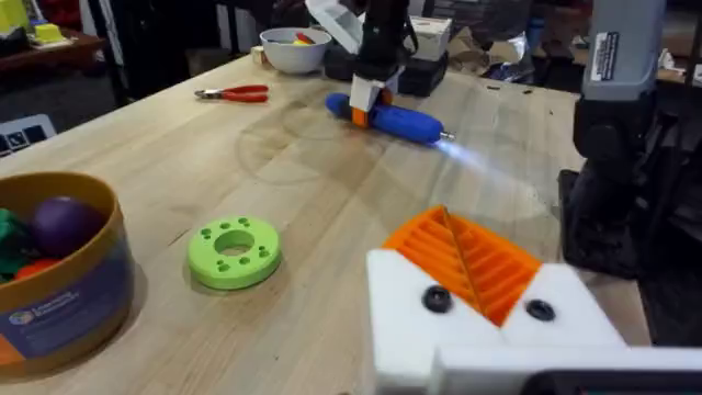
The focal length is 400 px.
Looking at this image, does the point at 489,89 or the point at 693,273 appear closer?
the point at 693,273

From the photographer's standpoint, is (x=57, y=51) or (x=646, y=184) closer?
(x=646, y=184)

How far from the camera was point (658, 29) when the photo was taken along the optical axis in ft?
1.121

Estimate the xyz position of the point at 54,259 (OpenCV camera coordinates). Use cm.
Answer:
(-22.5, 4.4, 30.6)

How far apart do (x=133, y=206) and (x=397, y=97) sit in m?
0.518

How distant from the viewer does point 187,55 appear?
2451mm

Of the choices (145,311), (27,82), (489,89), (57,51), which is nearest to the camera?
(145,311)

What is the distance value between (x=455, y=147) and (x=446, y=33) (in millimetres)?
337

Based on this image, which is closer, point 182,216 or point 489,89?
point 182,216

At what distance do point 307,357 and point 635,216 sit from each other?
382 mm

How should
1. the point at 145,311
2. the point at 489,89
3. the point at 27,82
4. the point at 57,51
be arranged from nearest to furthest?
the point at 145,311 < the point at 489,89 < the point at 57,51 < the point at 27,82

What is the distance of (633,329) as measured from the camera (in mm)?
353

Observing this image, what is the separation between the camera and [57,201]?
305 mm

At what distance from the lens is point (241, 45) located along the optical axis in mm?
2693

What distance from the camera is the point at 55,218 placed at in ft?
0.975

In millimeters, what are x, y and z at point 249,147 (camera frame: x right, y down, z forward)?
(-145, -79, 588)

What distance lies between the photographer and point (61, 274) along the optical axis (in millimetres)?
253

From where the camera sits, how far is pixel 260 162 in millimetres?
553

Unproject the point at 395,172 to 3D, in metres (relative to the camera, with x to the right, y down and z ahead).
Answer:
(0.065, -0.039, 0.547)

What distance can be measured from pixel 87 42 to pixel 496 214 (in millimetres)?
1547

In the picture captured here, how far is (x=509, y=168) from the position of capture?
0.573m

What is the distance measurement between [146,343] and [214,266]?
81mm

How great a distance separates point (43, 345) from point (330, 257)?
236 millimetres
